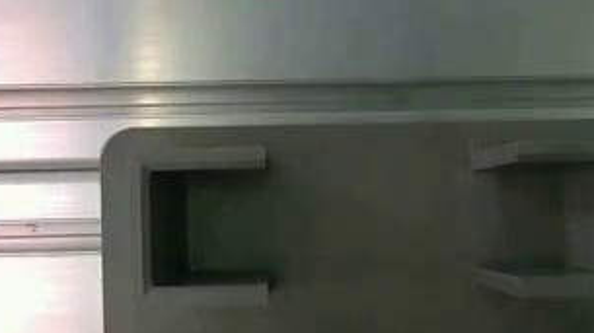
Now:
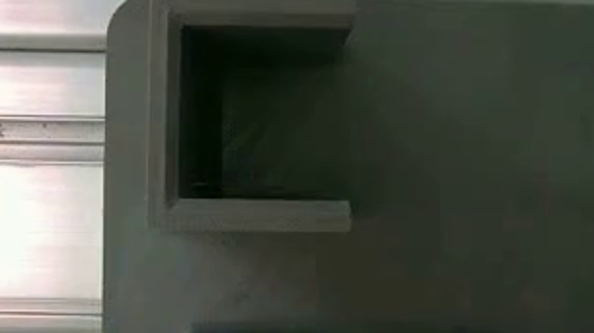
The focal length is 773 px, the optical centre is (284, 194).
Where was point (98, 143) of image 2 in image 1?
[101, 237]
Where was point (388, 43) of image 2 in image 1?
[308, 157]
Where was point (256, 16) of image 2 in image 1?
[201, 162]
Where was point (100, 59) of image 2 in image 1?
[97, 176]
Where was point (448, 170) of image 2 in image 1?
[357, 248]
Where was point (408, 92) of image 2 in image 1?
[324, 192]
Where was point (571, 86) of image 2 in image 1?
[445, 182]
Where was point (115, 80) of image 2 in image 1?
[112, 193]
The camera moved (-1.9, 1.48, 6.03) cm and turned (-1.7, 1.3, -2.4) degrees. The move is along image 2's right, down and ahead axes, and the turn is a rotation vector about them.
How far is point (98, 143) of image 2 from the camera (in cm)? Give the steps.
In image 1: (101, 237)
Lens distortion: small
Corrected for the turn = (101, 237) rotated by (1.7, -1.3, 2.4) degrees = (81, 206)
Parallax in y = 206 − 143 = 63 px
Pixels from centre = 206 − 194 = 12 px
Depth = (focal length × move down − pixels from centre × move ahead) / parallax = (773 × 1.48 − 12 × 6.03) / 63 = (1144.04 − 72.36) / 63 = 1071.68 / 63 = 17.0 cm
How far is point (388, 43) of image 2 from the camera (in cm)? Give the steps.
In image 1: (308, 157)
Lens distortion: small
Corrected for the turn = (308, 157) rotated by (1.7, -1.3, 2.4) degrees = (292, 135)
Parallax in x = 292 − 388 = -96 px
Pixels from centre = 292 − 284 = 8 px
Depth = (focal length × move right − pixels from centre × move ahead) / parallax = (773 × (-1.9) − 8 × 6.03) / (-96) = (-1468.7 − 48.24) / (-96) = -1516.94 / (-96) = 15.8 cm
